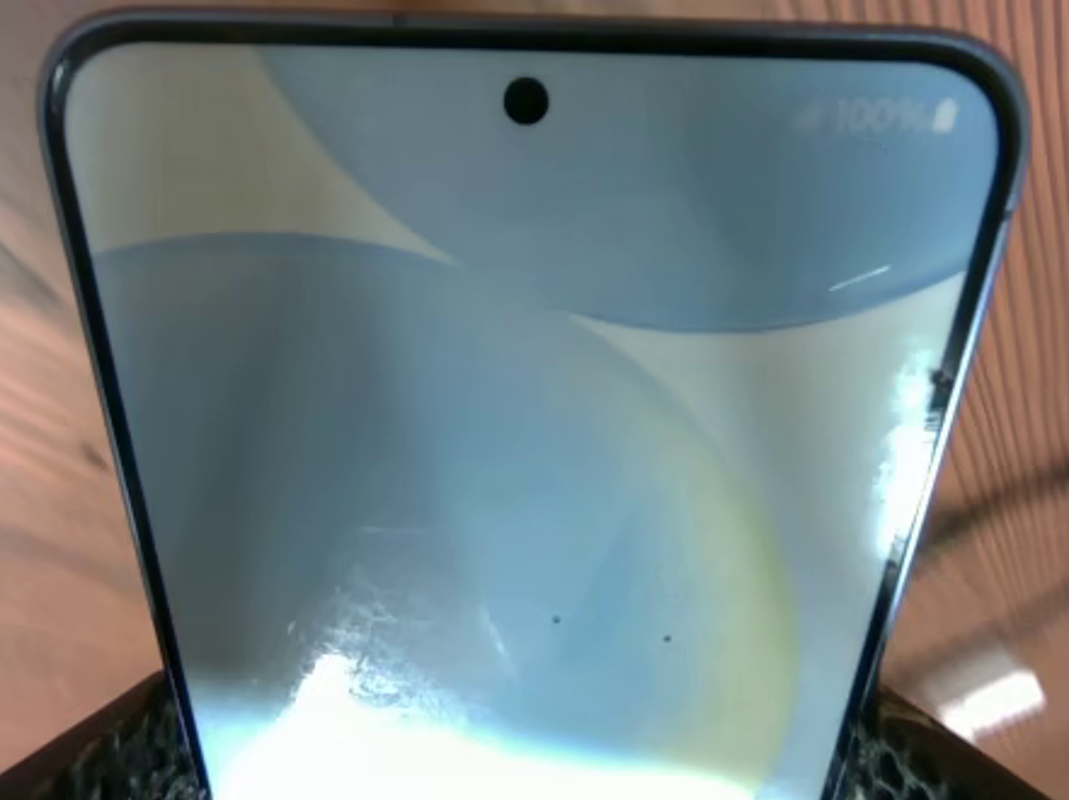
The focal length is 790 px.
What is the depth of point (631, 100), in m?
0.060
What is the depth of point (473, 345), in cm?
7.0
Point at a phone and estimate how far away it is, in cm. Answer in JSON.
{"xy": [536, 277], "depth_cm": 6.7}
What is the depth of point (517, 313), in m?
0.068
